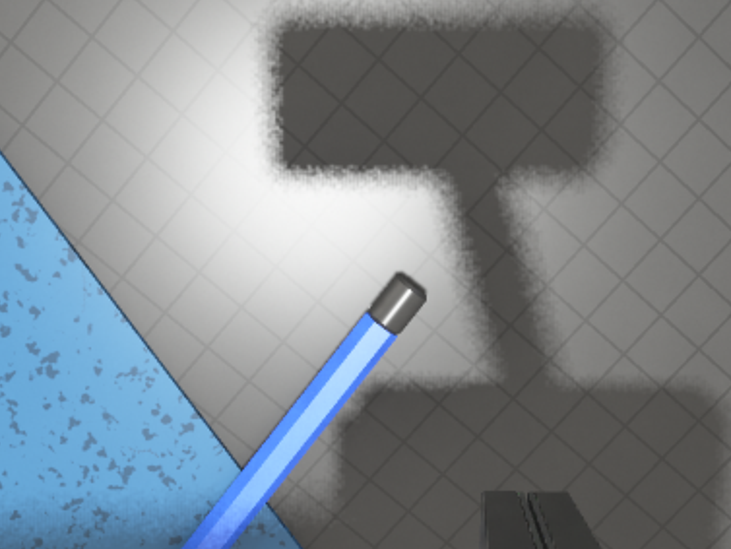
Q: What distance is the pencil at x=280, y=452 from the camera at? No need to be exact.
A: 22 centimeters
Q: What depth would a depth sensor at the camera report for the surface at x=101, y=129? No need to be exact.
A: 22 centimeters
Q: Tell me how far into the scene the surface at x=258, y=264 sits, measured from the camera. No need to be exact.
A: 22 centimeters
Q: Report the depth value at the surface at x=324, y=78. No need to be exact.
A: 22 centimeters
